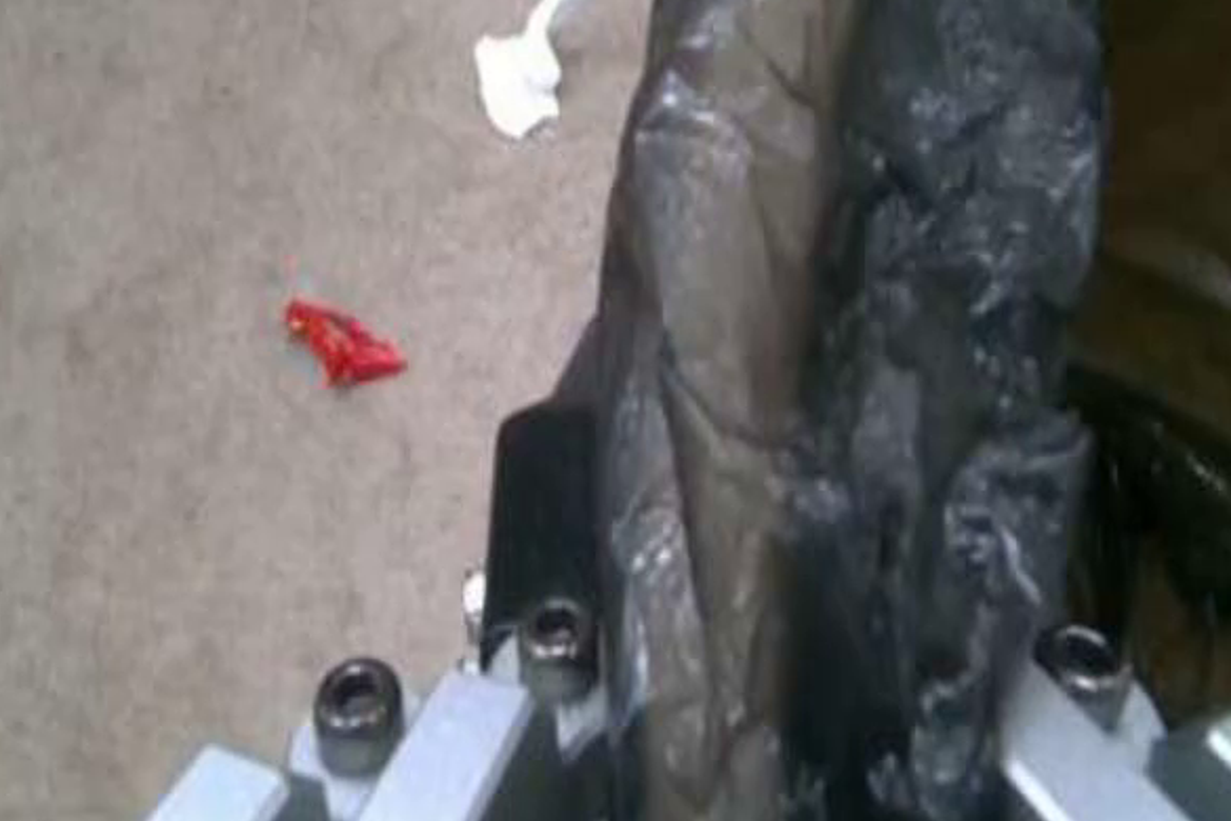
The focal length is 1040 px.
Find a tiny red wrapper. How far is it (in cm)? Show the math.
Pixel: (344, 342)
Opposite edges: (284, 311), (382, 377)
Span in pixels = √((382 - 284)² + (377 - 311)²) = 118 px
Real span ≈ 7.9 cm
Depth = focal length · real span / span in pixels = 1040 · 7.9 / 118 = 69.6 cm
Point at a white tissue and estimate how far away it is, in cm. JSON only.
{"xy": [529, 57], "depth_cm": 80.7}
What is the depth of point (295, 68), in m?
0.837
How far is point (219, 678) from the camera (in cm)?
57.7
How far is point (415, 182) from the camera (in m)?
0.773
